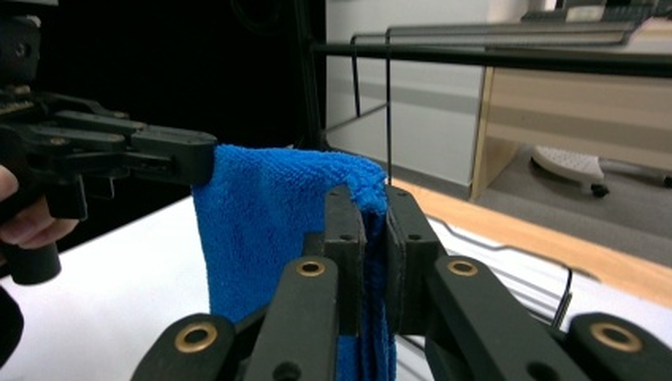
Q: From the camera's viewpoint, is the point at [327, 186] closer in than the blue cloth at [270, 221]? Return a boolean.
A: true
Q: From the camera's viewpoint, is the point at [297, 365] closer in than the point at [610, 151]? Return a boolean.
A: true
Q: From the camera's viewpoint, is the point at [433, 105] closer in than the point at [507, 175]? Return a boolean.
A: true
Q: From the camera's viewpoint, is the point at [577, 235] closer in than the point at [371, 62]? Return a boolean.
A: true
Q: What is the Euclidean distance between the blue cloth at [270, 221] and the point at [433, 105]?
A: approx 4.9 ft
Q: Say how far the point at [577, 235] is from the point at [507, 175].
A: Roughly 1.7 ft.
